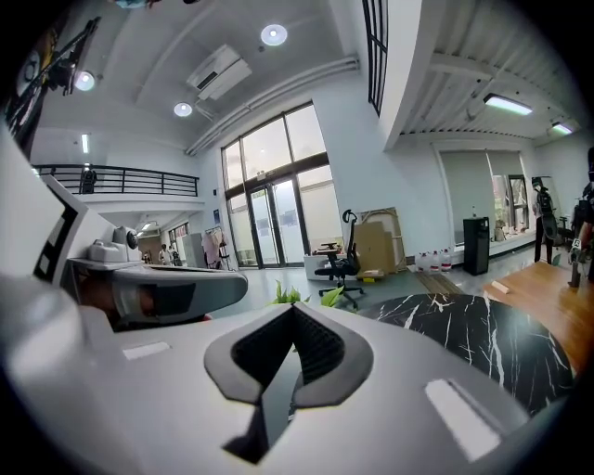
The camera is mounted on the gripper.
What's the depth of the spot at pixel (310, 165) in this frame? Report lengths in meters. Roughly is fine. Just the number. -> 3.2
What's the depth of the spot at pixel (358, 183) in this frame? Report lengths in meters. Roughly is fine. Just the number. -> 2.6
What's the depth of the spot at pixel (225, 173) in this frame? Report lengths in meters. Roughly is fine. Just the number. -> 4.3
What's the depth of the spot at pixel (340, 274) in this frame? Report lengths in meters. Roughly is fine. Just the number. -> 1.6
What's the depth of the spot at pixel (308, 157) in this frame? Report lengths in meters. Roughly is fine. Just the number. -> 3.2
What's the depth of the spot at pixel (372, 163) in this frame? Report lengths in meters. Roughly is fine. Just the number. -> 2.4
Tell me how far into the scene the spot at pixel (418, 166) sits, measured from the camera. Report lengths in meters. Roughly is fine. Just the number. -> 2.1
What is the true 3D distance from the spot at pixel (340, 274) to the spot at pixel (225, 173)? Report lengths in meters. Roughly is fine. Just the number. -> 4.7
